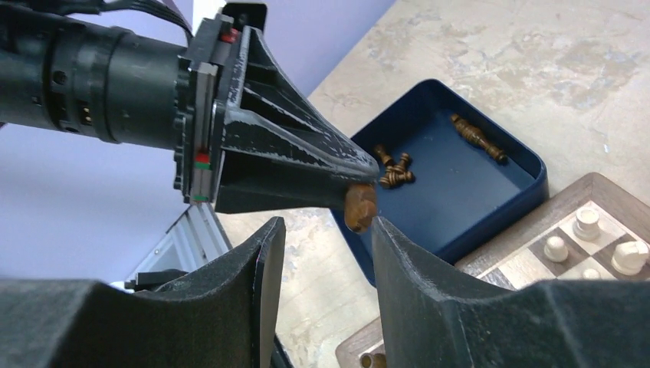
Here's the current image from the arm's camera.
- Need depth of the surface at (x=35, y=271) from the camera. Tell me briefly.
- 0.545 meters or so.
- What's the distance to the blue tray seen at (x=530, y=164) from the camera position? Tell me briefly.
- It's about 0.302 meters away.
- Give the depth of the surface at (x=256, y=341) relative to the camera. Tell me briefly.
- Maybe 0.090 meters.
- Give the depth of the surface at (x=612, y=192) relative to the camera. Tell me briefly.
- The camera is 0.264 meters from the surface at (x=612, y=192).
- Find the distance between the surface at (x=61, y=110) and the camera. Tell me briefly.
- Approximately 0.154 meters.
- Tell me the distance between the camera and the surface at (x=484, y=264). Tell me briefly.
- Maybe 0.289 meters.
- What's the depth of the surface at (x=23, y=156) in this frame? Tell me briefly.
- Approximately 0.456 meters.
